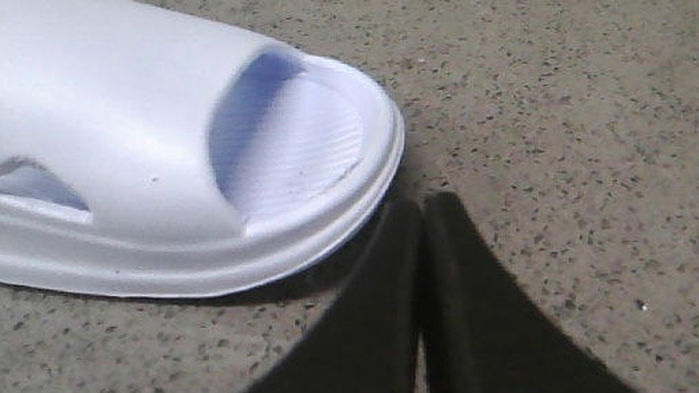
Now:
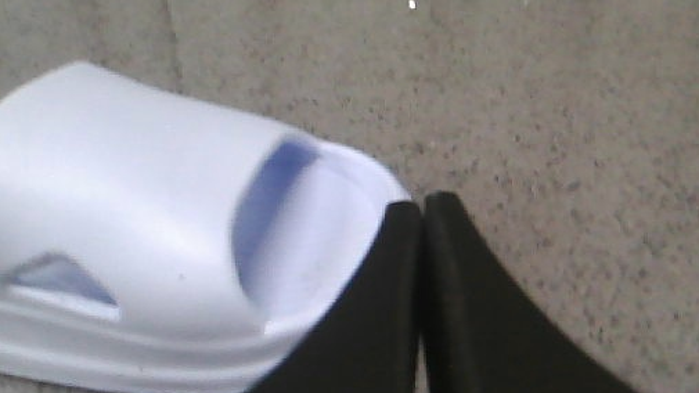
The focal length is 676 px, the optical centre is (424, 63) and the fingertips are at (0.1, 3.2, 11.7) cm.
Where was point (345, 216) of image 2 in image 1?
[331, 125]
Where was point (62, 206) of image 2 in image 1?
[27, 111]
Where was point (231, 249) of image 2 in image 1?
[209, 155]
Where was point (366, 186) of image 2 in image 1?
[353, 98]
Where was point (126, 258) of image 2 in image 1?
[96, 162]
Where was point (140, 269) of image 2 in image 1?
[111, 173]
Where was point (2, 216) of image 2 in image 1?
out of view
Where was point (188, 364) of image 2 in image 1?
[166, 267]
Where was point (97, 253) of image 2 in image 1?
[66, 159]
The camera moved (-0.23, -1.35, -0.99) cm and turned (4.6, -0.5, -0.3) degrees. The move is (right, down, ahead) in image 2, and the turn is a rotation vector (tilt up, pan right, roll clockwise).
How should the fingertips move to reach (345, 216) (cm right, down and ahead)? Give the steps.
Same point in image 1: (331, 125)
Lens distortion: small
Without the rotation = (331, 125) rotated by (-4.6, 0.5, 0.3) degrees = (336, 180)
Shift in y = 180 − 216 = -36 px
Pixels from centre = 180 − 63 = 117 px
Depth = (focal length × move down − pixels from centre × move ahead) / shift = (676 × (-1.35) − 117 × (-0.99)) / (-36) = (-912.6 − (-115.83)) / (-36) = -796.77 / (-36) = 22.1 cm
Right of the camera = (x − centre x) × depth / focal length = (345 − 424) × 22.1 / 676 = -2.6 cm
Down from the camera = (y − centre y) × depth / focal length = (216 − 63) × 22.1 / 676 = 5.0 cm
From the fingertips = (right, down, depth) − fingertips = (-2.6, 5.0, 22.1) − (0.1, 3.2, 11.7) = (-2.7, 1.8, 10.4) cm
Is that point where the fingertips would close? no
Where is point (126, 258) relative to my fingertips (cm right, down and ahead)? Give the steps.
Same point in image 1: (96, 162)
Lens distortion: small
Without the rotation = (96, 162) rotated by (-4.6, 0.5, 0.3) degrees = (98, 216)
Shift in y = 216 − 258 = -42 px
Pixels from centre = 216 − 63 = 153 px
Depth = (focal length × move down − pixels from centre × move ahead) / shift = (676 × (-1.35) − 153 × (-0.99)) / (-42) = (-912.6 − (-151.47)) / (-42) = -761.13 / (-42) = 18.1 cm
Right of the camera = (x − centre x) × depth / focal length = (126 − 424) × 18.1 / 676 = -8.0 cm
Down from the camera = (y − centre y) × depth / focal length = (258 − 63) × 18.1 / 676 = 5.2 cm
From the fingertips = (right, down, depth) − fingertips = (-8.0, 5.2, 18.1) − (0.1, 3.2, 11.7) = (-8.1, 2.0, 6.4) cm
Is that point where the fingertips would close? no
